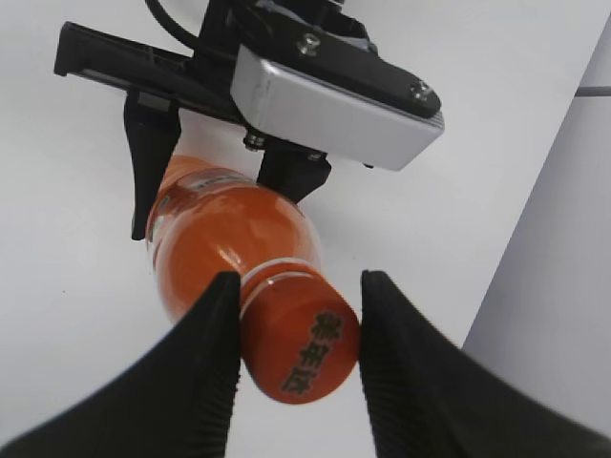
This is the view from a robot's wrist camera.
> A scanner reads this picture one horizontal line at a time, beginning with the top line. Which of the bottle at pixel 215,221 or the orange cap at pixel 300,328 does it reach first?
The bottle.
> If fog creeps into the image from the bottom edge, which of the bottle at pixel 215,221 or the orange cap at pixel 300,328 is swallowed first?
The orange cap.
